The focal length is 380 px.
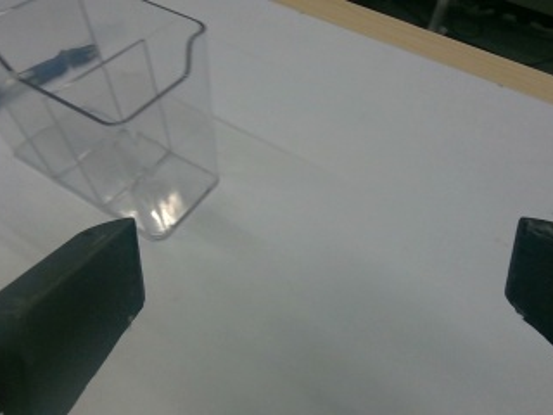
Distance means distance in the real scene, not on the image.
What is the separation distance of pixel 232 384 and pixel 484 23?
1958mm

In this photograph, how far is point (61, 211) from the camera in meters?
0.22

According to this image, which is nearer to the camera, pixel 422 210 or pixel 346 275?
pixel 346 275

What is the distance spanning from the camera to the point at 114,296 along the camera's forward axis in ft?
0.25

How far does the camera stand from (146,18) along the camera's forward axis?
174 mm

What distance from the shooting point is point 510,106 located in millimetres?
299

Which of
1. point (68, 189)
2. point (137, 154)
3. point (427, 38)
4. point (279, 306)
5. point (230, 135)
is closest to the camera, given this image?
point (137, 154)

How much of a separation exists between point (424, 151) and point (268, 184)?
116 mm

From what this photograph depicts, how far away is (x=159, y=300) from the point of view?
0.19m

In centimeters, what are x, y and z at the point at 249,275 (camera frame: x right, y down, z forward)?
(-1.4, 3.7, 20.3)

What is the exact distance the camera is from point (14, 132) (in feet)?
0.68

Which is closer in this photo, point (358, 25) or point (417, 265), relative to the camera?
point (417, 265)

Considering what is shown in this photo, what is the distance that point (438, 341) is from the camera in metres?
0.19

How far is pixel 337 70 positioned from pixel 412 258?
182mm

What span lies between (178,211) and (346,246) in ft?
0.32

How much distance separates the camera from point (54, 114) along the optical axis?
16.2 cm

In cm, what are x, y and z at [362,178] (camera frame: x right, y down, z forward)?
(5.7, -1.9, 24.7)

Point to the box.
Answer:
(102,111)
